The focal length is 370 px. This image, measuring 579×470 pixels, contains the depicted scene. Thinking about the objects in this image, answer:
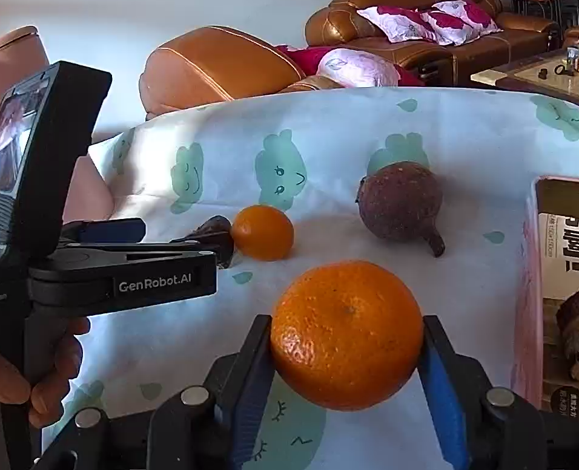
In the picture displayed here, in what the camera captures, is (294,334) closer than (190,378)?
Yes

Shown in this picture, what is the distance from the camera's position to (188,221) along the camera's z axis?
0.993 feet

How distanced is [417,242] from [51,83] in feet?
0.698

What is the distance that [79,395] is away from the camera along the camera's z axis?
0.180 m

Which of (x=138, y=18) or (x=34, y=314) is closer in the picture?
(x=34, y=314)

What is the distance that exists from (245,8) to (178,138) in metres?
2.271

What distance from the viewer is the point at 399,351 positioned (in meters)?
0.094

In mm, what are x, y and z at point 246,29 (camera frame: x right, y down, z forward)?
(-326, -1345, 2186)

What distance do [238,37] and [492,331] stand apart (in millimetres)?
1274

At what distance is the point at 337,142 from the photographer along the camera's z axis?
25.6 cm

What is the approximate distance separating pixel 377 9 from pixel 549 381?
2514 mm

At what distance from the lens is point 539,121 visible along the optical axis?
19.1cm

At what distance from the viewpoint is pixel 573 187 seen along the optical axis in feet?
0.523

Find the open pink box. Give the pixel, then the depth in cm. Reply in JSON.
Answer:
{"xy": [531, 273], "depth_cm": 12.9}

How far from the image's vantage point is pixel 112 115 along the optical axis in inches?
79.99

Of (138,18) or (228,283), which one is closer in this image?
(228,283)

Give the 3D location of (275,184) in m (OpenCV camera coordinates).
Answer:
(-0.011, -0.039, 0.288)

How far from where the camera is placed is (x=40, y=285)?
114mm
